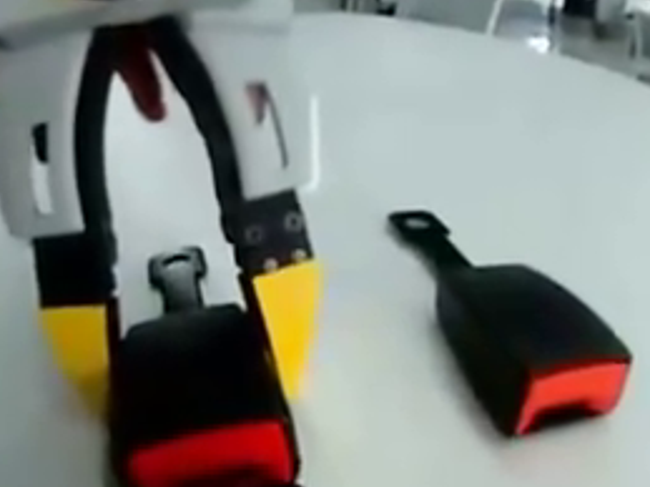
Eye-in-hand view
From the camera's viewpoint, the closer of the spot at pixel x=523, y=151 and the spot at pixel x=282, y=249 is the spot at pixel x=282, y=249.
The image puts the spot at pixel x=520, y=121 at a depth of 49.8 cm.
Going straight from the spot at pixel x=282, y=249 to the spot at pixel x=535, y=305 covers 9.2 cm.
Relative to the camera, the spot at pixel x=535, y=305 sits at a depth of 17.8 cm.
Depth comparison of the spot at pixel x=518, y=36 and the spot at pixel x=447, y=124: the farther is the spot at pixel x=518, y=36.
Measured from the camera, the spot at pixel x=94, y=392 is 15.4 cm away.
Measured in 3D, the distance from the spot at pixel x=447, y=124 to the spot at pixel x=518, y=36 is 563.2 cm.
